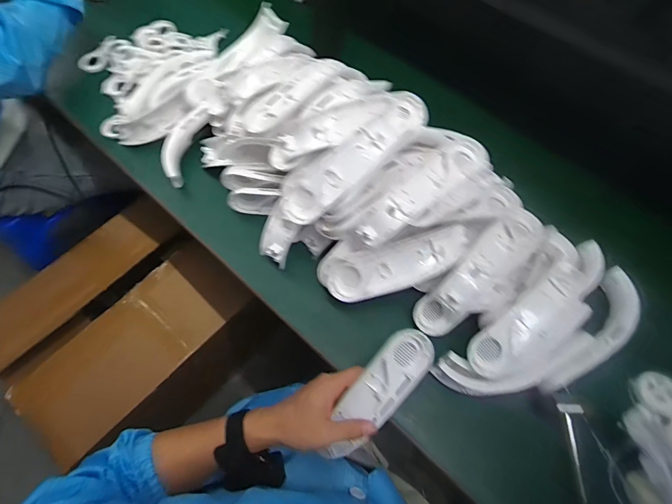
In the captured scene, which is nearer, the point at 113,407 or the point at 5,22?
the point at 5,22

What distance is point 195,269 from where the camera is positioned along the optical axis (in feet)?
2.76

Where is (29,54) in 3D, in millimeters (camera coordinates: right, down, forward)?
(-520, -335, 597)

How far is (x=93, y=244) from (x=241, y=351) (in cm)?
47.0

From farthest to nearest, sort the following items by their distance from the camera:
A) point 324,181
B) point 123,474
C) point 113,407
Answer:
point 113,407
point 324,181
point 123,474

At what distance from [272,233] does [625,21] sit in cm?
100.2

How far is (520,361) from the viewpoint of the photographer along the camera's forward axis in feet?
1.55

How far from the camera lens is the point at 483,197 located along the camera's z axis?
1.758ft

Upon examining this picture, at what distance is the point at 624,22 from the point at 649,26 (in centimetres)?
7.5

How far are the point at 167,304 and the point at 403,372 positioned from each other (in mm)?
611

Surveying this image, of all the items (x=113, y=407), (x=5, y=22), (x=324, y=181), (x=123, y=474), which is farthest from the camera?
(x=113, y=407)

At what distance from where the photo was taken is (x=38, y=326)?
745 millimetres

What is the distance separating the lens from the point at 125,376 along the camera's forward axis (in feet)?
2.71

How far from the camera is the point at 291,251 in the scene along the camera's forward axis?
72.8 cm

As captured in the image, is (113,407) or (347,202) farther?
(113,407)

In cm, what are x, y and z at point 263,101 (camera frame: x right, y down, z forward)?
(-10.7, -21.8, 54.2)

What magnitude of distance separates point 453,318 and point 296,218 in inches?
9.63

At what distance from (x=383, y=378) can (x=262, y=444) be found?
150mm

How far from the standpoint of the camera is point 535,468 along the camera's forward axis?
49.6 centimetres

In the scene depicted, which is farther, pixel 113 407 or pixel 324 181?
pixel 113 407

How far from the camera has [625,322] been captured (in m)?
0.51

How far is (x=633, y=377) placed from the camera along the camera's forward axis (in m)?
0.52

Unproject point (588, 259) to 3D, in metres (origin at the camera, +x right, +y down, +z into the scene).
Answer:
(0.347, 0.011, 0.566)
